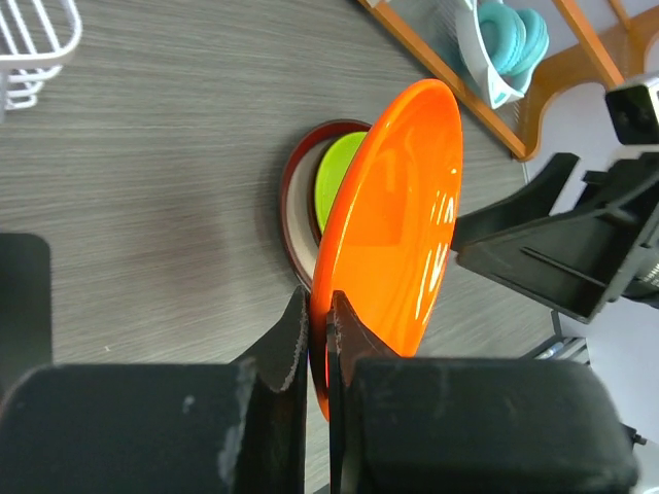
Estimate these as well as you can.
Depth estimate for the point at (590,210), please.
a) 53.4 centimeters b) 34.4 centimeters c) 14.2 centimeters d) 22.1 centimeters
d
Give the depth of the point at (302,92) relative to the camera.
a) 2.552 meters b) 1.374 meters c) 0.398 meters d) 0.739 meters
c
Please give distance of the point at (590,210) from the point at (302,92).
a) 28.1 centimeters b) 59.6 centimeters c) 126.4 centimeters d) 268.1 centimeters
a
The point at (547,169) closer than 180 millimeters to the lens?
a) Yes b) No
b
